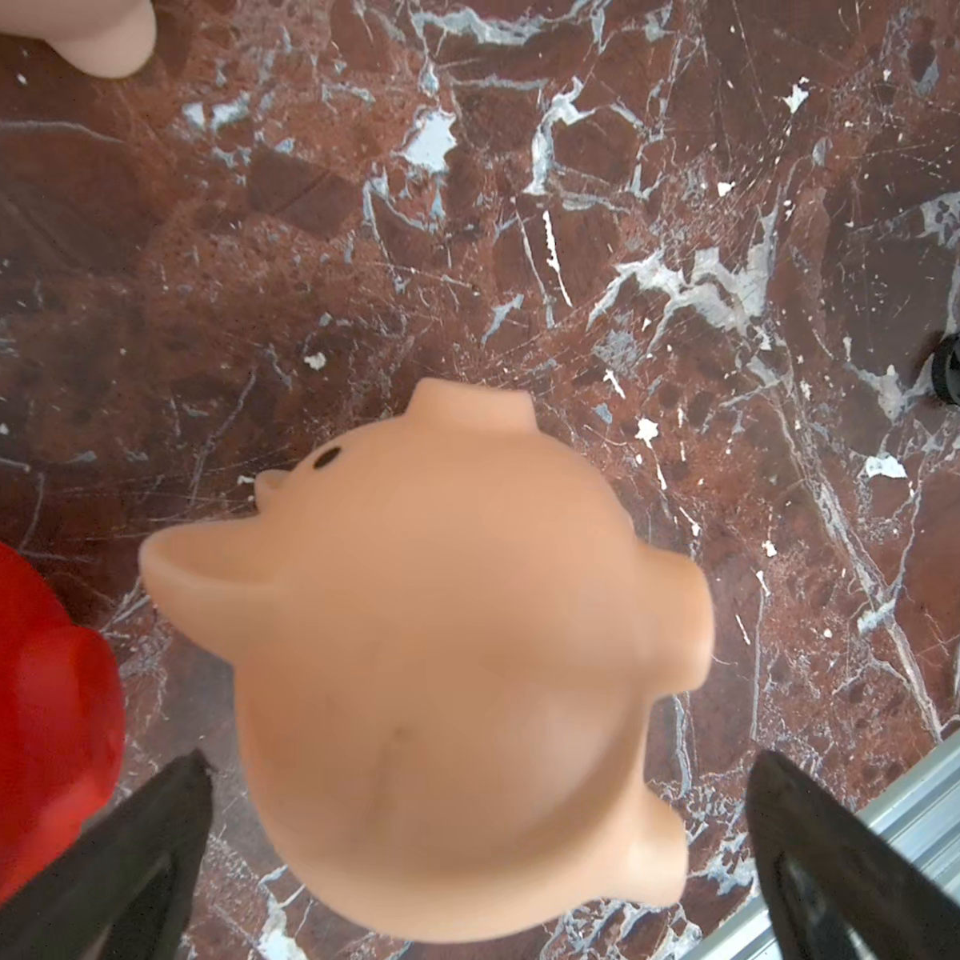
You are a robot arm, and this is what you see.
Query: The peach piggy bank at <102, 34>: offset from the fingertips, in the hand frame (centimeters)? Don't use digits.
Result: left: ten centimetres / up: twelve centimetres / forward: eleven centimetres
